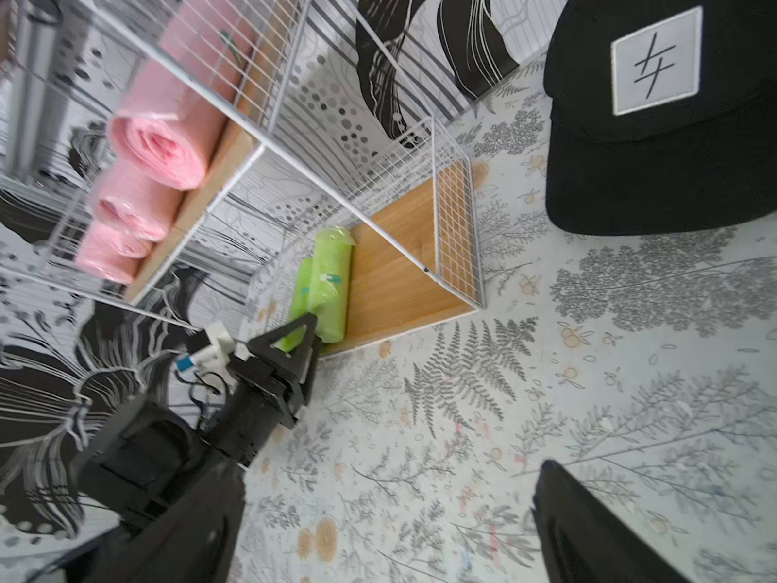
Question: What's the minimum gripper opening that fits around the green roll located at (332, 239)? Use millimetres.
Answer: 52 millimetres

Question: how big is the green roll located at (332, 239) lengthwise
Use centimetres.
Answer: 16.3 centimetres

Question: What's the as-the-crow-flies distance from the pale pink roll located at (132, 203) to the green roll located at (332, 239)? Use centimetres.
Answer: 27.9 centimetres

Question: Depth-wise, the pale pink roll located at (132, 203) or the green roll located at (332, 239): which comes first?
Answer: The pale pink roll

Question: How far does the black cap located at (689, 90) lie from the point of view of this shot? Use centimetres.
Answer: 22.8 centimetres

